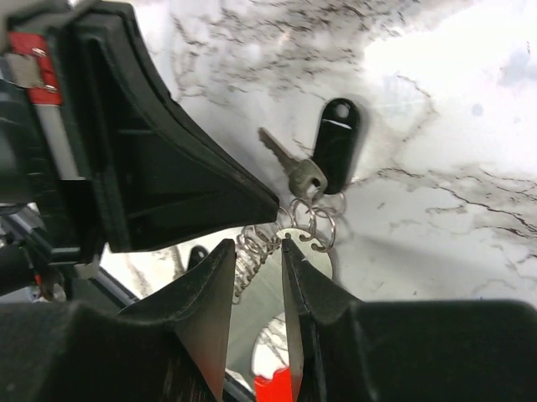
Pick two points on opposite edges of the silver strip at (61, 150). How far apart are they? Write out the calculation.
Real size ≈ 2.7 cm
Endpoints: (45, 105), (72, 179)
Apparent size = √((72 − 45)² + (179 − 105)²) = 79 px
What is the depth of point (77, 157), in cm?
11.2
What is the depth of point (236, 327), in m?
0.243
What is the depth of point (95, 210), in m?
0.140
